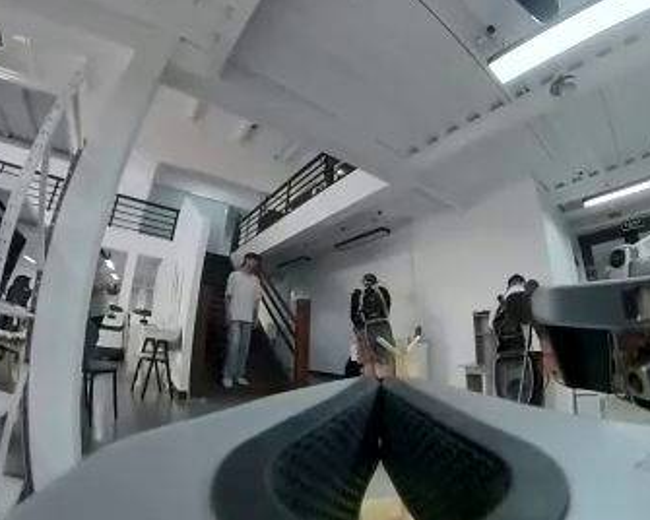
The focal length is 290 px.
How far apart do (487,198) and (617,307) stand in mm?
3961

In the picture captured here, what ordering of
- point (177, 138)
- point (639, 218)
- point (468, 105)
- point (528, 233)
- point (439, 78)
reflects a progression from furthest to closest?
point (177, 138)
point (639, 218)
point (528, 233)
point (468, 105)
point (439, 78)

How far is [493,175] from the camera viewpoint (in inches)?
125.58

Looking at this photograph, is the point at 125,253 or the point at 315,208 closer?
the point at 315,208

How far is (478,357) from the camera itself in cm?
318.3

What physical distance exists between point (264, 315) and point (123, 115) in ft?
13.657

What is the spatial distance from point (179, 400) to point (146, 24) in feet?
11.802

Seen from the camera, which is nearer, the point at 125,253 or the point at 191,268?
the point at 191,268

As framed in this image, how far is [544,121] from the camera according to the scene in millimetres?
2187

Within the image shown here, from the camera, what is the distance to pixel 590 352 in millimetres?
169

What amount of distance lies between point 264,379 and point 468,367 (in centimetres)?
277.6

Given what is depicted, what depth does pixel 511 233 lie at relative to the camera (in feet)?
10.289

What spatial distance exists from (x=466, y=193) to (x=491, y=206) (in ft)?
1.336

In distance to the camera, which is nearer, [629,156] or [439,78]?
[439,78]

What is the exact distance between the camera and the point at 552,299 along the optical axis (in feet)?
0.539

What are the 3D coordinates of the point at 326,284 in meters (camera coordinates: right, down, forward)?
(0.032, 0.487, 5.887)

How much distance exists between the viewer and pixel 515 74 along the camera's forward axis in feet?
4.471

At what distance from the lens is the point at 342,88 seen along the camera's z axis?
2.200 meters

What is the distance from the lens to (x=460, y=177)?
3.312 m

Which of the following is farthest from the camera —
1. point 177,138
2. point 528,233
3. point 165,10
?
point 177,138

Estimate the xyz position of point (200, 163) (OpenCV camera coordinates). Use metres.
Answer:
(-3.121, -2.314, 6.939)

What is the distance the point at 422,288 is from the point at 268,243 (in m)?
2.915

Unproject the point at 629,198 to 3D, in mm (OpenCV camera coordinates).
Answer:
(4681, -885, 3016)
